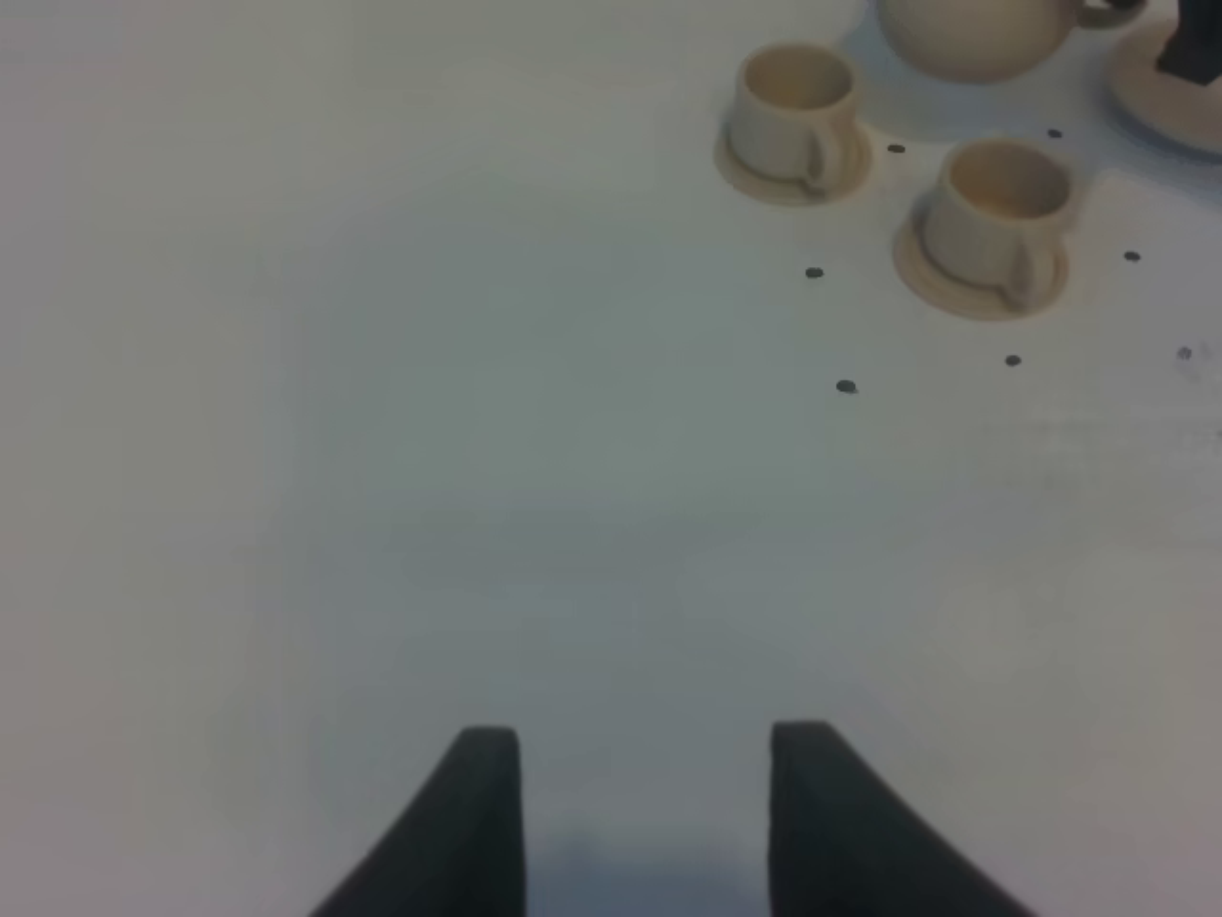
1. How wide should I open the fingers to get around the cups located at (795, 113) in cm?
4.9
2. Estimate the distance between the camera and the cups located at (795, 113). Use cm.
45.5
